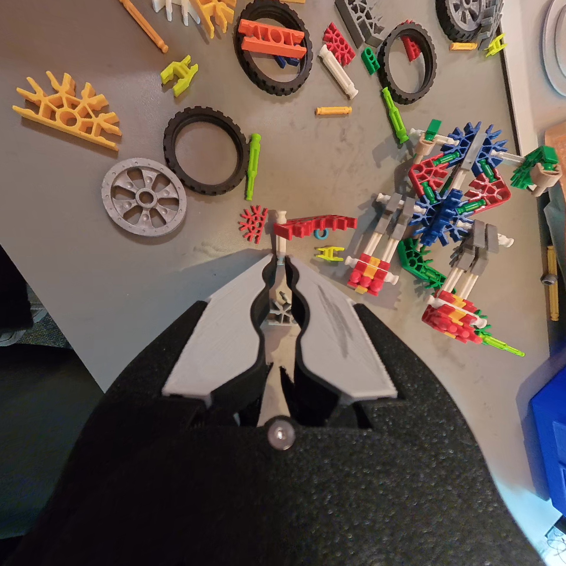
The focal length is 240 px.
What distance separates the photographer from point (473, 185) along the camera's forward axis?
160 millimetres

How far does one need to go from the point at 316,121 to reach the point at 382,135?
0.174 feet

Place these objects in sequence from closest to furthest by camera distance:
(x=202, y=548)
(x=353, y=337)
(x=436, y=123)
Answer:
(x=202, y=548), (x=353, y=337), (x=436, y=123)

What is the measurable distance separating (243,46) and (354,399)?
0.173 metres

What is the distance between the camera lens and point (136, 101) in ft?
0.396

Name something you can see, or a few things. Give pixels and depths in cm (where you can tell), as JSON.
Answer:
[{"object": "grey hub", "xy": [144, 197], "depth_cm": 12.7}, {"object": "white rod", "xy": [281, 246], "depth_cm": 14.8}, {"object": "grey snowflake connector", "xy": [280, 311], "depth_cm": 15.8}, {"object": "small light-blue ring", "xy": [321, 235]}]

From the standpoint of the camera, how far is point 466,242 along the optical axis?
0.150 m

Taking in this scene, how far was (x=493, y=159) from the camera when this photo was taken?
0.158 m

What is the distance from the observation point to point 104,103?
114mm

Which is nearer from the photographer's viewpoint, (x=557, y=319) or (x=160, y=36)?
(x=160, y=36)

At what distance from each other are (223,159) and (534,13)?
29.7 cm

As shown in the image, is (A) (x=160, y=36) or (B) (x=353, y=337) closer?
(B) (x=353, y=337)

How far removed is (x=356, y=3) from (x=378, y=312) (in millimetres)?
203

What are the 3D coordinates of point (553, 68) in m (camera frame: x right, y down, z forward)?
(0.238, -0.189, 0.209)

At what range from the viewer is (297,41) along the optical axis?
0.449ft

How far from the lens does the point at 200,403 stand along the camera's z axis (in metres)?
0.061

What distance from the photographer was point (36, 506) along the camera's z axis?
0.511 meters

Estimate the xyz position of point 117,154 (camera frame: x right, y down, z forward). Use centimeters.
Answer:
(-8.4, -6.5, 12.1)
